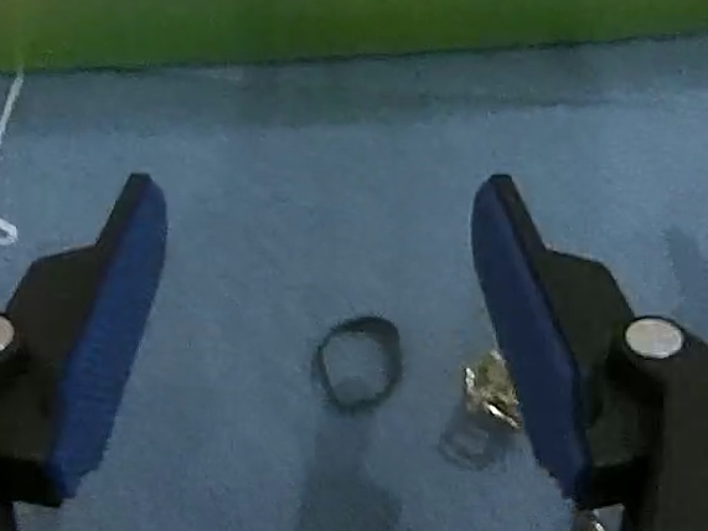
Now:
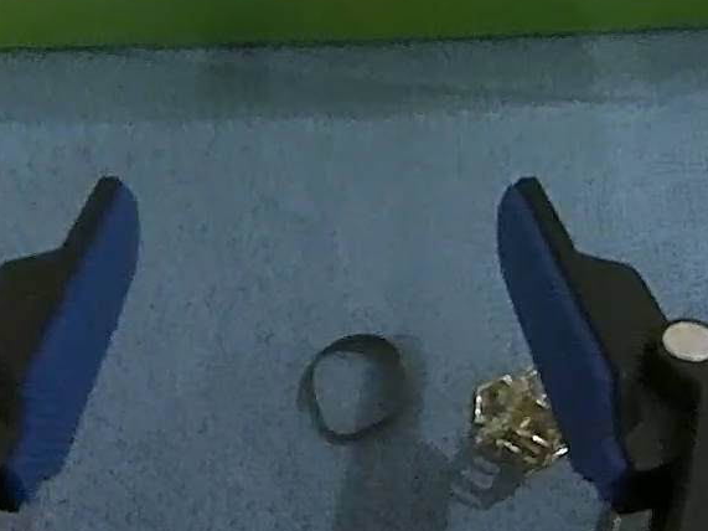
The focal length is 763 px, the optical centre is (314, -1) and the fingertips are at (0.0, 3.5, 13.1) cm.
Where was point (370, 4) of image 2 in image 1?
[371, 22]
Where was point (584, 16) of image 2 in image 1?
[568, 28]
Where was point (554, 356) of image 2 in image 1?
[520, 351]
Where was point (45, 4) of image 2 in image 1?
[77, 29]
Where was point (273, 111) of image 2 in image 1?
[284, 117]
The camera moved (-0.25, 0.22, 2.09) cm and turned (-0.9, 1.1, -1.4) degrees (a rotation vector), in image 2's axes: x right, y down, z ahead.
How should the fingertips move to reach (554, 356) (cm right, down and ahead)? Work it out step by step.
Same point in image 1: (520, 351)
Lens distortion: too large to triangulate
Depth by eye ≈ 8.7 cm
Right of the camera ≈ 3.1 cm
Down from the camera ≈ 4.6 cm
Offset = (right, down, depth) − fingertips = (3.1, 4.6, 8.7) − (0.0, 3.5, 13.1) = (3.1, 1.1, -4.4) cm
Between the fingers? maybe
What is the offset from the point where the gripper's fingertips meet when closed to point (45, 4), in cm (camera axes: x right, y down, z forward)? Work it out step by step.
Same point in image 1: (77, 29)
Lens distortion: too large to triangulate
Depth by eye ≈ 17.1 cm
Right of the camera ≈ -6.3 cm
Down from the camera ≈ 0.1 cm
Offset = (right, down, depth) − fingertips = (-6.3, 0.1, 17.1) − (0.0, 3.5, 13.1) = (-6.3, -3.4, 4.0) cm
Between the fingers? no
